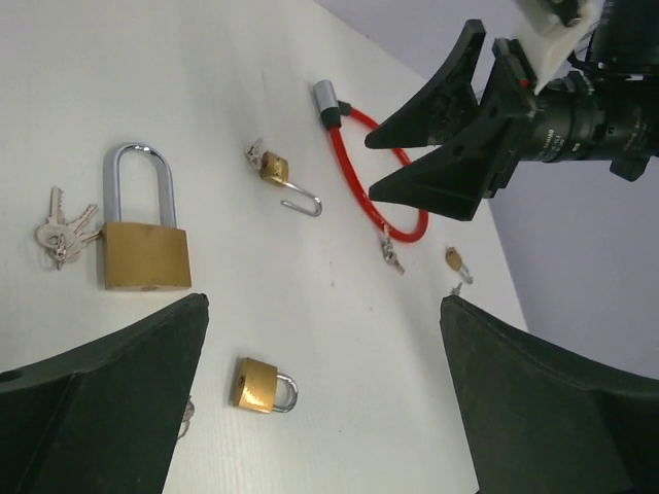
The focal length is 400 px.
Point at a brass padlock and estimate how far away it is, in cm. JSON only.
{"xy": [254, 391], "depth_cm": 30.2}
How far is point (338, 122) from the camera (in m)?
0.494
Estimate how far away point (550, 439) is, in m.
0.077
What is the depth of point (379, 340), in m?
0.448
